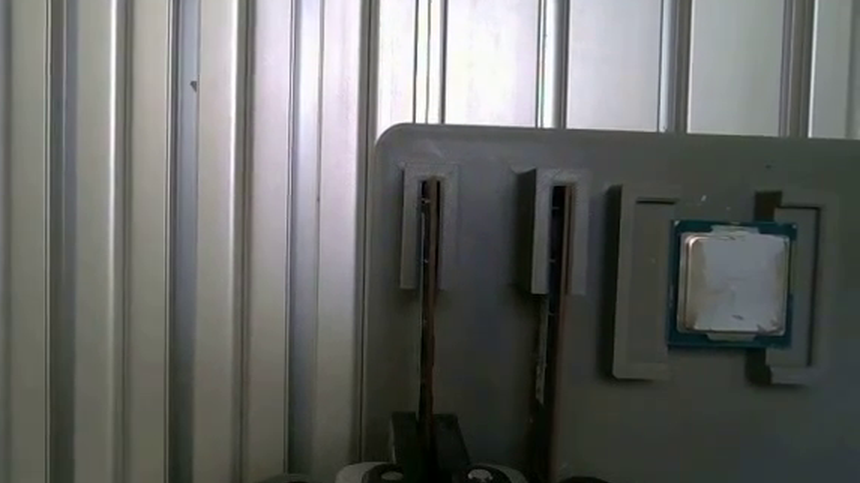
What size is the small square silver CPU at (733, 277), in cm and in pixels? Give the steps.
Physical size: about 3.3 cm
Endpoints: (733, 227), (733, 339)
Size in the image = 339 - 227 = 112 px
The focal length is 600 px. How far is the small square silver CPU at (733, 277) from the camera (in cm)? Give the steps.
Depth = focal length * physical size / size in the image = 600 * 3.3 / 112 = 17.7 cm
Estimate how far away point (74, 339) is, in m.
0.194
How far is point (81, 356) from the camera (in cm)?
19.4
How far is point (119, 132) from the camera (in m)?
0.190
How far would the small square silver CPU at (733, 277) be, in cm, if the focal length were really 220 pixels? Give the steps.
Depth = focal length * physical size / size in the image = 220 * 3.3 / 112 = 6.5 cm
